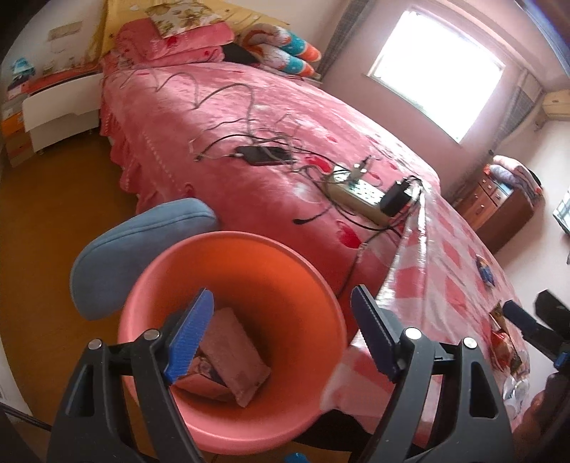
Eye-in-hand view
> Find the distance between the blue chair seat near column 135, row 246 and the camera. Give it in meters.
0.219
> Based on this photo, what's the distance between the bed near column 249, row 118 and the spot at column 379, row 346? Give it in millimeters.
645
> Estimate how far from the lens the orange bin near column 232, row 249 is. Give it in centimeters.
24.4
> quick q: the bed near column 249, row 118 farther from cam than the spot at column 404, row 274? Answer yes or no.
yes
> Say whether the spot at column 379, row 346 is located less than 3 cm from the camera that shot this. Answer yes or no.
no
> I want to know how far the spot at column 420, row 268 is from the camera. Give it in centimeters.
22.1
